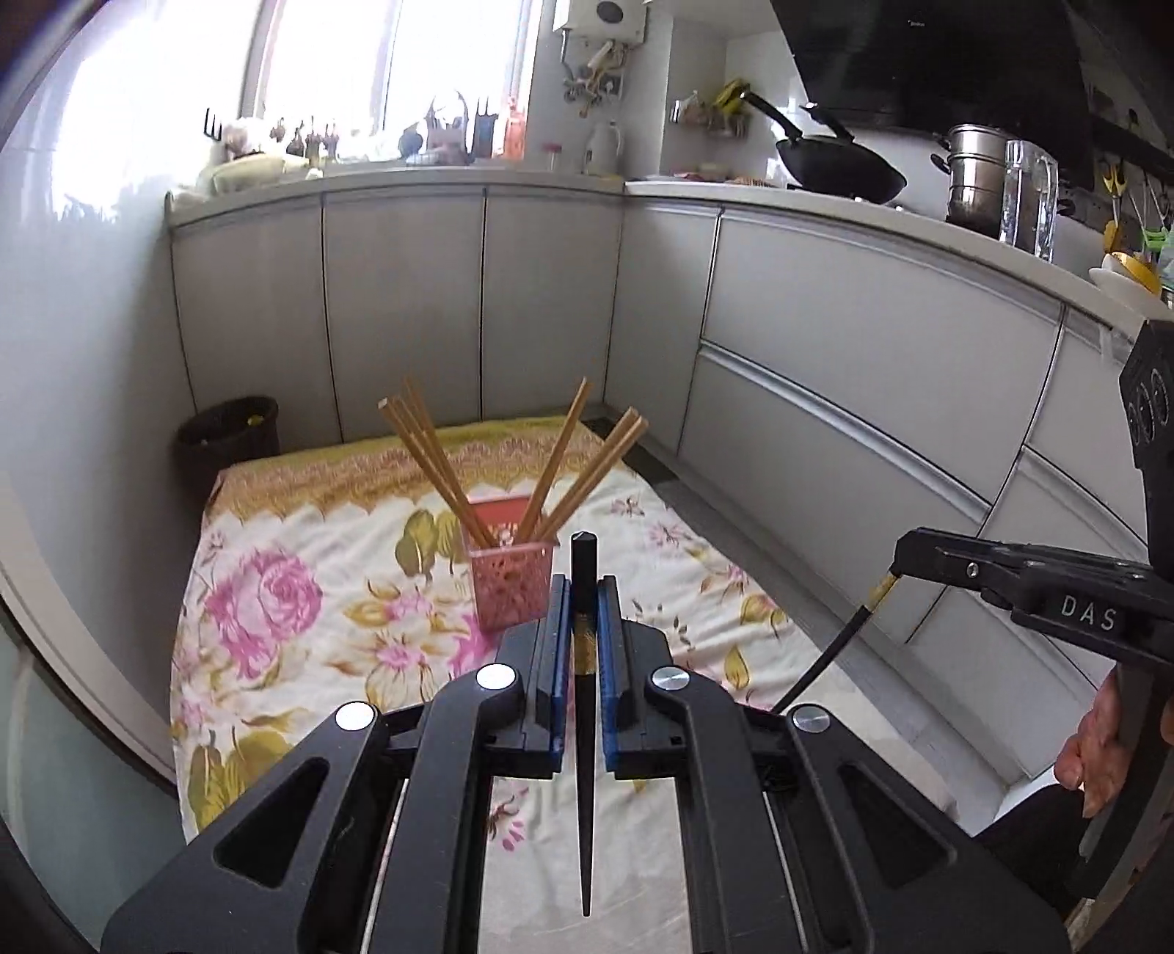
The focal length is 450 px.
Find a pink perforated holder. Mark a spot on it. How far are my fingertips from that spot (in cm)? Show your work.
Where the fingertips would meet: pixel (586, 598), depth ≈ 13.1 cm
Pink perforated holder: pixel (511, 577), depth ≈ 37.6 cm
Ahead = object depth − fingertip depth = 37.6 − 13.1 = 24.5 cm
Right of the fingertips ≈ -6.4 cm
Down from the fingertips ≈ 4.8 cm
Straight-line distance = √(ahead² + right² + down²) = √(24.5² + (-6.4)² + 4.8²) = 25.8 cm
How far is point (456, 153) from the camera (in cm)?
116.2
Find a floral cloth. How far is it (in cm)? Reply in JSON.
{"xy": [328, 588], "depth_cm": 40.6}
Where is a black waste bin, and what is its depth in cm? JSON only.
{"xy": [213, 445], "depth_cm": 64.1}
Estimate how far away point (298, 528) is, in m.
0.464
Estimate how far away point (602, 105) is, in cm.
132.5
